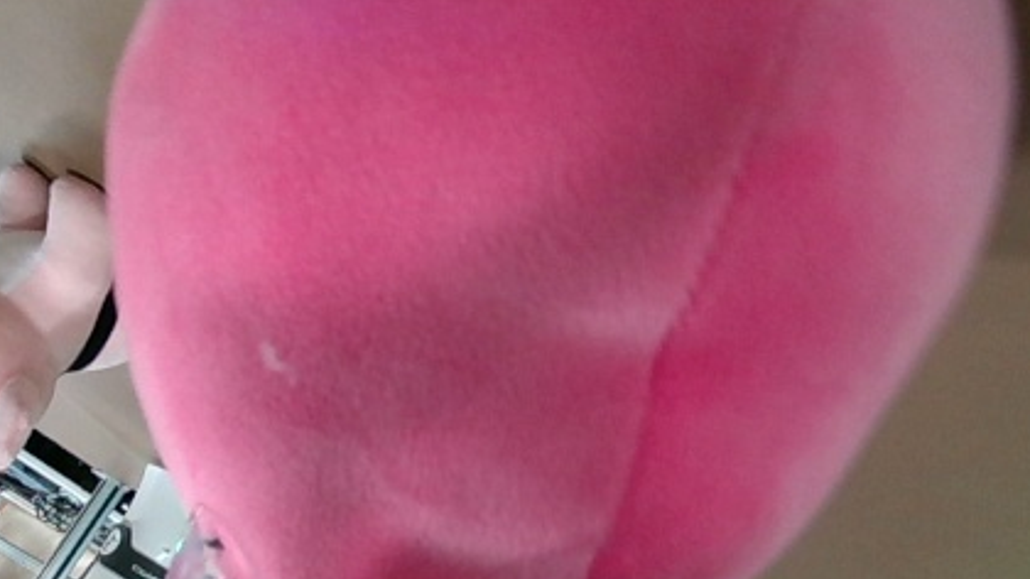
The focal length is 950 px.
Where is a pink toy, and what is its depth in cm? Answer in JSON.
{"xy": [555, 163], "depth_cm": 11.1}
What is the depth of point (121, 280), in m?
0.137
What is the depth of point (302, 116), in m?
0.116
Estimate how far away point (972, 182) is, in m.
0.138
